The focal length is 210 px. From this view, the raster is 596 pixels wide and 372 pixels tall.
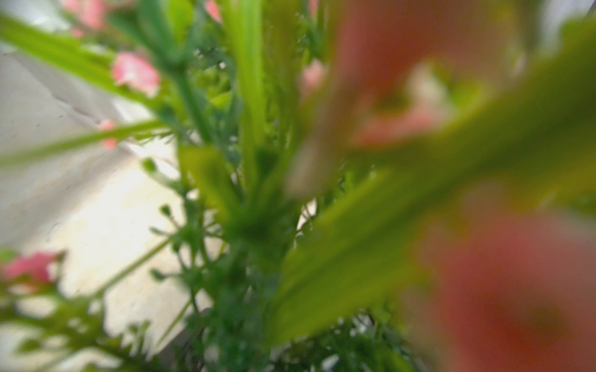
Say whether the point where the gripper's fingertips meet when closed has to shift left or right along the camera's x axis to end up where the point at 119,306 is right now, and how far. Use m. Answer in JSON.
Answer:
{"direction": "left", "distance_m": 0.131}

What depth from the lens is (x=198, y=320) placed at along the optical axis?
0.08 meters

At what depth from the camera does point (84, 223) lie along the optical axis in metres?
0.17

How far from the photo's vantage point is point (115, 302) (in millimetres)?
148

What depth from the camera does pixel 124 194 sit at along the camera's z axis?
0.19m

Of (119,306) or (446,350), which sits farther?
(119,306)

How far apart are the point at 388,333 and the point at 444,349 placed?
77mm

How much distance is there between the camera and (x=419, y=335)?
0.05 meters

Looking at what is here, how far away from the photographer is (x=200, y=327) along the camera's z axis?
7.5cm

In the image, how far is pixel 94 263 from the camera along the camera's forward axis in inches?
6.30

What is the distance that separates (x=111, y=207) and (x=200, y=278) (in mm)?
164

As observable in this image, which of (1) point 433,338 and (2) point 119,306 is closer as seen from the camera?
(1) point 433,338

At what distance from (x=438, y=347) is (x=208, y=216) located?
0.08m

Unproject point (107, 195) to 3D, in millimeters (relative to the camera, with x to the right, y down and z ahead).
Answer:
(-176, 0, 186)

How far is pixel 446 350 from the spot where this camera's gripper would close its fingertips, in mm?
62

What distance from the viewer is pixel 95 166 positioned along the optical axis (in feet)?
0.65

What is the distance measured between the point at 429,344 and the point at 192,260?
8.2 cm

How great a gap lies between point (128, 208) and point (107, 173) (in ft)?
0.15

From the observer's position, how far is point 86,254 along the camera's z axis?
16.3cm

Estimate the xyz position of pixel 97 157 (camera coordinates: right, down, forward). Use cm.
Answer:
(-20.3, -3.5, 20.4)

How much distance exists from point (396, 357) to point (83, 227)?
241 millimetres

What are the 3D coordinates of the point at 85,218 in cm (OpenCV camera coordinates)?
(-18.6, 1.8, 17.6)

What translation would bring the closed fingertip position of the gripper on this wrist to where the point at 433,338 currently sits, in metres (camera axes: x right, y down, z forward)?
(0.029, -0.020, -0.049)
